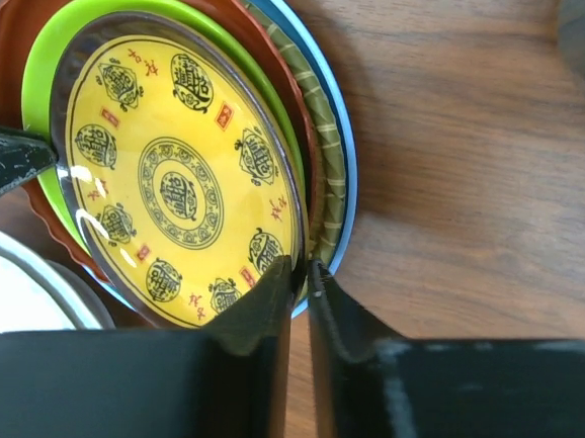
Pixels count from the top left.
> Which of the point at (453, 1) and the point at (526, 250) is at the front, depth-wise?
the point at (453, 1)
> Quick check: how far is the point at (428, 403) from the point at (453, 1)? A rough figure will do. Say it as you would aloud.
seventeen centimetres
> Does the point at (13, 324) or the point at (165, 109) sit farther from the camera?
the point at (13, 324)
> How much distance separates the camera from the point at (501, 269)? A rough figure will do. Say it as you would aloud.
eighteen centimetres
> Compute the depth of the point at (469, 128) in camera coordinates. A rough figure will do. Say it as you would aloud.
seventeen centimetres
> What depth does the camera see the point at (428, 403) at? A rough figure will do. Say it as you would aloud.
three centimetres
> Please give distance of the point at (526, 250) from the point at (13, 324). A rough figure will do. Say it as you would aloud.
thirty-three centimetres
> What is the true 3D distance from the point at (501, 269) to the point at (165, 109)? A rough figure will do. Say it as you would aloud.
seventeen centimetres
